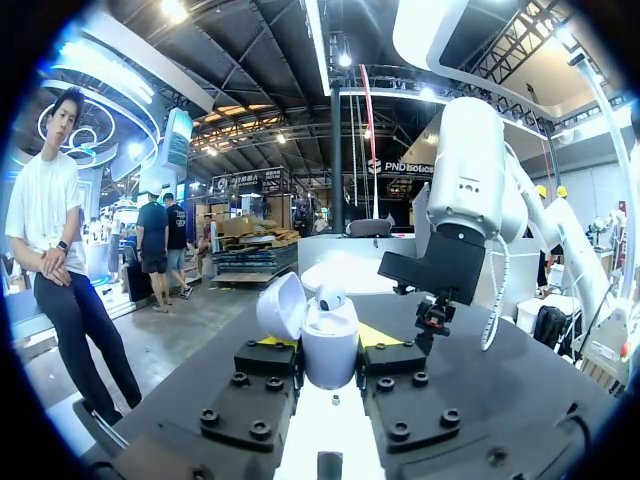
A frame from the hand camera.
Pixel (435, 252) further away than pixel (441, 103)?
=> No.
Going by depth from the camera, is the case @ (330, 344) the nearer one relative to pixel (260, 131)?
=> Yes.
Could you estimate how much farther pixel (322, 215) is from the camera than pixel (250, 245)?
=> 2.29 meters.
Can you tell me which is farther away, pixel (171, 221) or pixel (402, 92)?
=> Pixel (402, 92).
